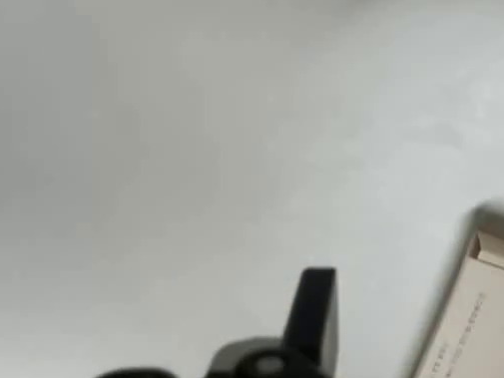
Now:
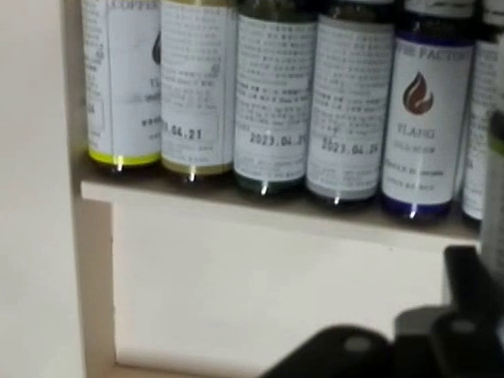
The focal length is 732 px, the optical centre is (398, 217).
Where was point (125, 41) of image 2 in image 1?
out of view
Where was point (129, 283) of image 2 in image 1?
out of view
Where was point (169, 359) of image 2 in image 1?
out of view
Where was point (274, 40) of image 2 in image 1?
out of view
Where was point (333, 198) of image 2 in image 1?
out of view
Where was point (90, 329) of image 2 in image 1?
out of view
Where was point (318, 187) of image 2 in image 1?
out of view
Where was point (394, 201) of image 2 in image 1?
out of view
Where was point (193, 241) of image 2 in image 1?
out of view
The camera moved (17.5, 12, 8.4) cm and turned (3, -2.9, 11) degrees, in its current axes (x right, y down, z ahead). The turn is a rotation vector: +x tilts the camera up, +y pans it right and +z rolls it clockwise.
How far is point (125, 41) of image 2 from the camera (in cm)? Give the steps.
Match in image 1: out of view, so can't triangulate
Depth ≈ 21.8 cm
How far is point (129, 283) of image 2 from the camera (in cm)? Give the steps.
Match in image 1: out of view, so can't triangulate
Depth ≈ 27.6 cm
